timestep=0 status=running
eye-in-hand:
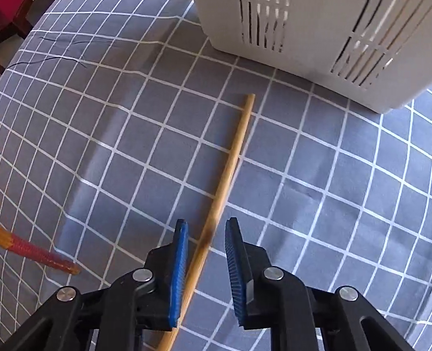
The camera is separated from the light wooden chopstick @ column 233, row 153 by 5.4 inches.
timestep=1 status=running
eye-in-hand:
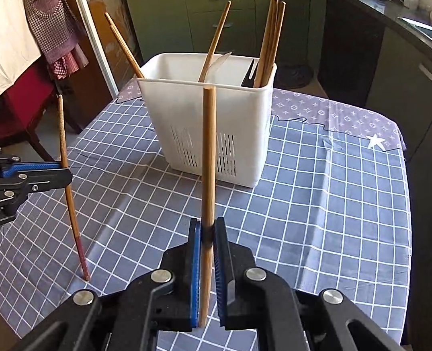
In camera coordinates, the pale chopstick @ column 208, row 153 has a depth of 4.2 inches.
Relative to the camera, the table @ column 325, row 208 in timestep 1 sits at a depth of 11.7 inches.
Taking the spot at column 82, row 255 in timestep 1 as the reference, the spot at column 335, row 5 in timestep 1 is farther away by 30.2 inches.
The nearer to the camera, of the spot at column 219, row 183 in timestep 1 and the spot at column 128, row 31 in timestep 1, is the spot at column 219, row 183 in timestep 1.
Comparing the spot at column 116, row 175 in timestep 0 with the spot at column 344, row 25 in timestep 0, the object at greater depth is the spot at column 116, row 175 in timestep 0.
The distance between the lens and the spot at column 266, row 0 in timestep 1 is 52.9 inches.
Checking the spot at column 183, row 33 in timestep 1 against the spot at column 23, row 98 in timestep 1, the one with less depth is the spot at column 23, row 98 in timestep 1.
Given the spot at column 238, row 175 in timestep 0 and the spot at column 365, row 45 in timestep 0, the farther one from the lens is the spot at column 238, row 175 in timestep 0.
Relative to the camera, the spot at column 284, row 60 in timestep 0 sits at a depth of 5.1 inches.
